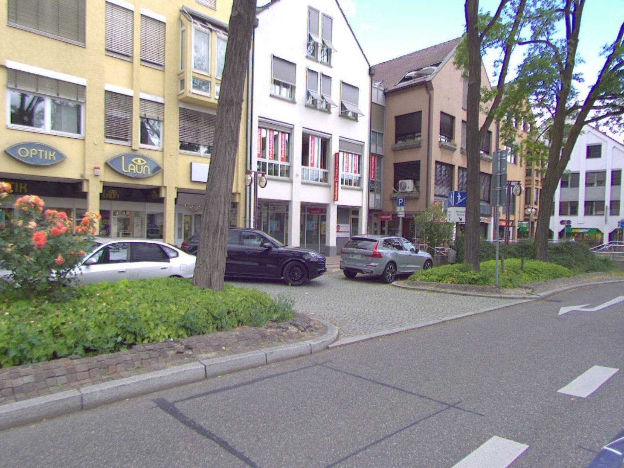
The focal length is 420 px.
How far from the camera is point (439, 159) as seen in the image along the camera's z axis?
2985 cm

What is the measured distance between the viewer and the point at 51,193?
662 inches

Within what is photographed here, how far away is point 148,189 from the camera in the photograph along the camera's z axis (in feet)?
63.5

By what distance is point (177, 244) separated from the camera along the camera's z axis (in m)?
10.1

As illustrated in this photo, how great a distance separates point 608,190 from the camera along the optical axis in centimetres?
5234

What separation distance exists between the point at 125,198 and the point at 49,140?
4.71 meters

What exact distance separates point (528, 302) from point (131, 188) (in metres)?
16.3

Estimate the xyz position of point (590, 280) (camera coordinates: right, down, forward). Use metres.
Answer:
(9.65, 1.56, 15.58)

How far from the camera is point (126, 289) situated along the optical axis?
5776mm

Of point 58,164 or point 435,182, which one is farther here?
point 435,182

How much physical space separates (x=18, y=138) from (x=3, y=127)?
539mm

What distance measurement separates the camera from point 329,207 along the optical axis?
2566 cm

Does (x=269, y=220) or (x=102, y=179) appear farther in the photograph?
(x=269, y=220)

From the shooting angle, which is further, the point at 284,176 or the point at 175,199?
the point at 284,176

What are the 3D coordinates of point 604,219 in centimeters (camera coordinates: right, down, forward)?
(3401, -164, 5257)

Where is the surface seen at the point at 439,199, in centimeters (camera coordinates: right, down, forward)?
(832, -216, 2880)

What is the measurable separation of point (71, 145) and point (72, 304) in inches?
501

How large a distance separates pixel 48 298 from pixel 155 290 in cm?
135

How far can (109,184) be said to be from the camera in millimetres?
17753

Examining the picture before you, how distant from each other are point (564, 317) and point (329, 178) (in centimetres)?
1792

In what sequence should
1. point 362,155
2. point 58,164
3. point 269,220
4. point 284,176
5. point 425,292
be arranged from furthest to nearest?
point 362,155, point 269,220, point 284,176, point 58,164, point 425,292

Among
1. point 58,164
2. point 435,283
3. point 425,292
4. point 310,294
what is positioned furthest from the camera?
point 58,164

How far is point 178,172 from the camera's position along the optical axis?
18.3m
